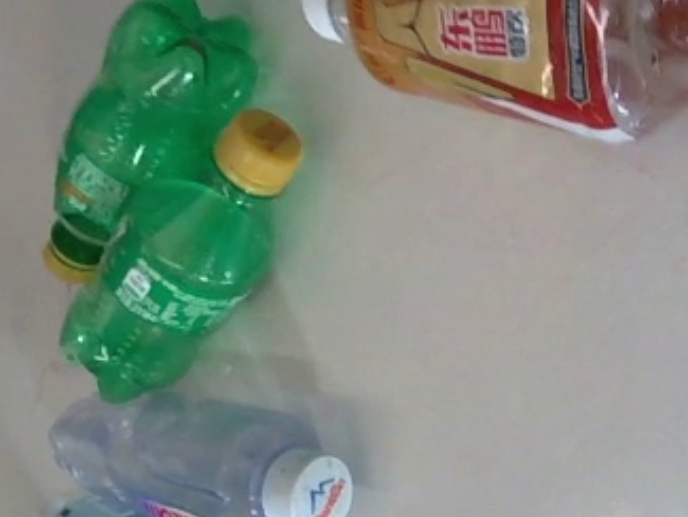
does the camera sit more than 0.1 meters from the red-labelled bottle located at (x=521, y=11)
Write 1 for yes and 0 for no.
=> 1
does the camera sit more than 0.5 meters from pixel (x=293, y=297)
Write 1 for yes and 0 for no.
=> 0
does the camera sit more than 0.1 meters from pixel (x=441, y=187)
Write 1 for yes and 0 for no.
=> 1
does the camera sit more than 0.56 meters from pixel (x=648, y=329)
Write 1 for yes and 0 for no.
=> 0
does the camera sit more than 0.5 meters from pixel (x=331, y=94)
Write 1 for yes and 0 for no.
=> 0
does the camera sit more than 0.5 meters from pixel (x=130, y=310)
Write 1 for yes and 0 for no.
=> 0
